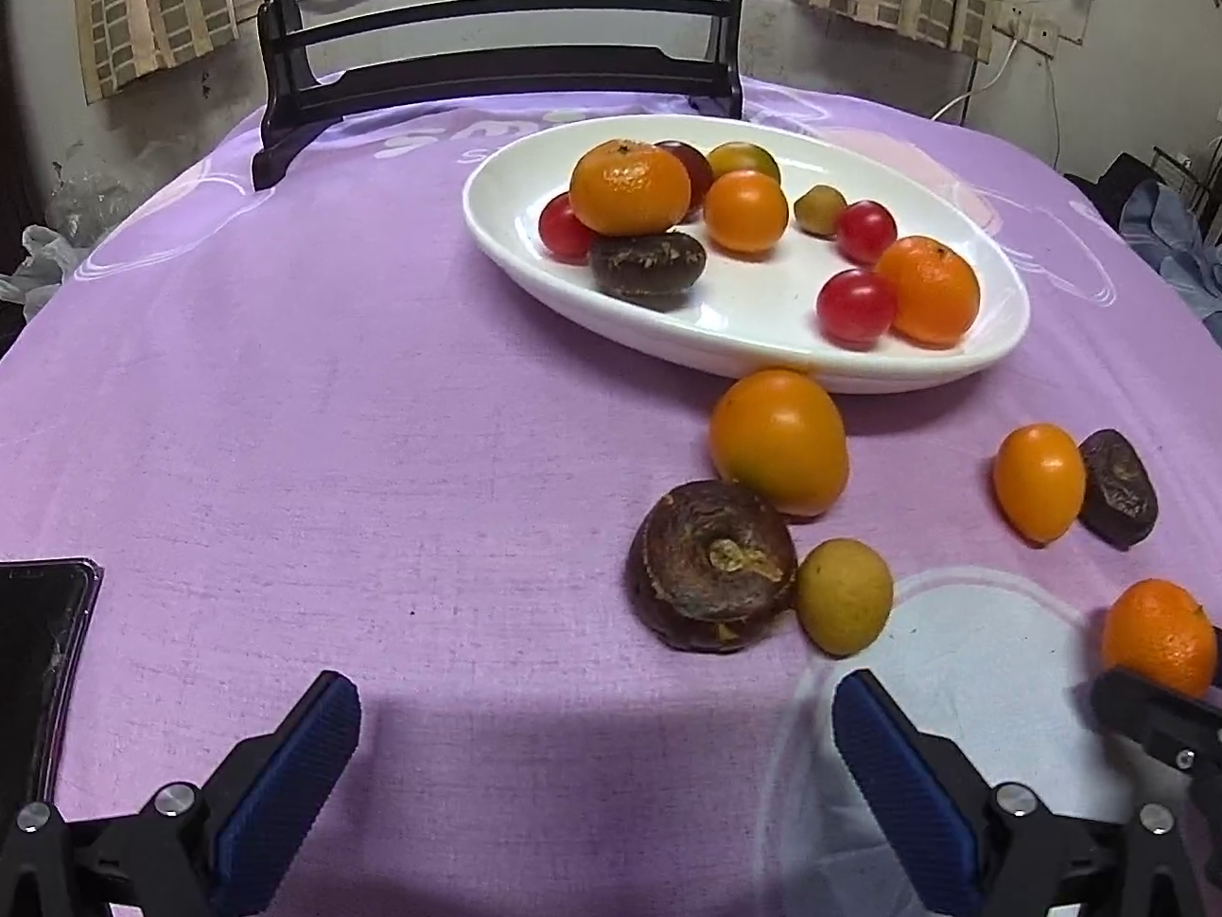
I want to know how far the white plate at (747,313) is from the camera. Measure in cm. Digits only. 20.8
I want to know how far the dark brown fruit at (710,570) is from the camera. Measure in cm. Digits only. 13.1
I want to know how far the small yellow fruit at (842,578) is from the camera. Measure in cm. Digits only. 12.8
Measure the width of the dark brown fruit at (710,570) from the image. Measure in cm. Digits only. 3.9
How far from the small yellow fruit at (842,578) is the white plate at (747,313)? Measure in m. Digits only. 0.122
